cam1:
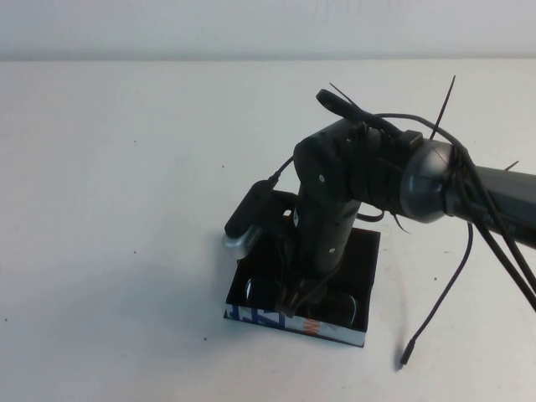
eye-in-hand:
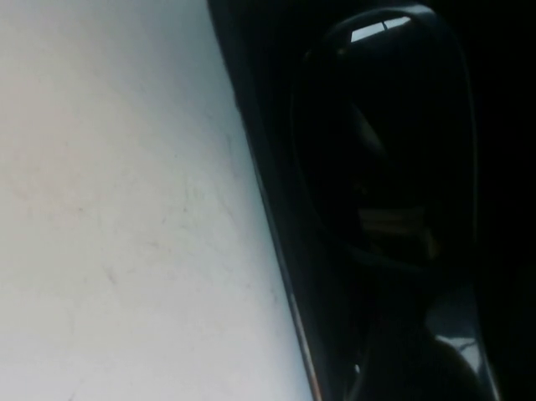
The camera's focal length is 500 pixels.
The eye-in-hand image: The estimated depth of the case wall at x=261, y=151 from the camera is 14 cm.
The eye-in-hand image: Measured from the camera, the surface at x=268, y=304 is 15 cm away.
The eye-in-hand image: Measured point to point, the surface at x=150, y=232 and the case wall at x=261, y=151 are 4 cm apart.
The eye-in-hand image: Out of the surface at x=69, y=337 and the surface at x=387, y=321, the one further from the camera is the surface at x=69, y=337.
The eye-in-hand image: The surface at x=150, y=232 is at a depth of 15 cm.
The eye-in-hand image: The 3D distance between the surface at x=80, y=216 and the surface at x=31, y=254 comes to 2 cm.
